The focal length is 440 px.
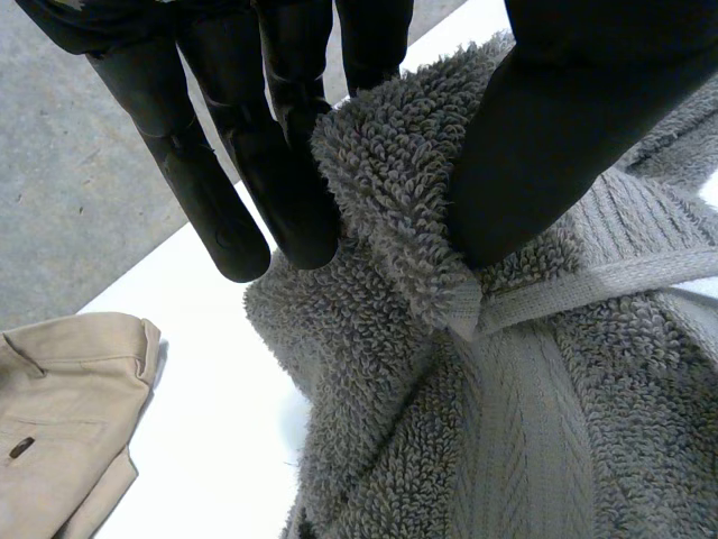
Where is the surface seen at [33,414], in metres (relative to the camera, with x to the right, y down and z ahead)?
(-0.249, 0.108, 0.332)

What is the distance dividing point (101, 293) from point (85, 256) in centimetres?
5.5

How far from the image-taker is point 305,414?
0.805 feet

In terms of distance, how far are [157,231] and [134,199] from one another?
0.055m

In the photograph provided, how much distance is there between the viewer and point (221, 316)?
1.196ft

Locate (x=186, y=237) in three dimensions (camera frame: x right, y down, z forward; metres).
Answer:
(-0.236, -0.049, 0.599)

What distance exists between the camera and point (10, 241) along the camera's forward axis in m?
0.547

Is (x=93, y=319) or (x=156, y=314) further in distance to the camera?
(x=156, y=314)

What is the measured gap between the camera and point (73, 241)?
23.01 inches

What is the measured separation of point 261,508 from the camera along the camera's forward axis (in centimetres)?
21.4

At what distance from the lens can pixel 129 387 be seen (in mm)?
319

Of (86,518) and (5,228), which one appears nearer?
(86,518)

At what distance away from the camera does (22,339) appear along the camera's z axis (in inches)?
13.56

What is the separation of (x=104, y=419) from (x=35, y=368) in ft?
0.396

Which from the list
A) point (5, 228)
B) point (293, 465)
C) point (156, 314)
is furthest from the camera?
point (5, 228)

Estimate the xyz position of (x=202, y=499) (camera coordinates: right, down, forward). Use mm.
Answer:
(-84, 121, 233)

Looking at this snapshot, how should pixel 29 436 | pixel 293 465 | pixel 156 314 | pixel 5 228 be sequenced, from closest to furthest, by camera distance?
pixel 293 465, pixel 29 436, pixel 156 314, pixel 5 228

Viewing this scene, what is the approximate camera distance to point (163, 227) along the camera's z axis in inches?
25.27

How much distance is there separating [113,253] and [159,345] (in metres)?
0.306

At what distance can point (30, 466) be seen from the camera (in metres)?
0.278

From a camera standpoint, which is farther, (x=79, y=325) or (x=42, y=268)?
(x=42, y=268)

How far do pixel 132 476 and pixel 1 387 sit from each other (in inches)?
7.98

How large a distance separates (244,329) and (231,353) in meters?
0.022
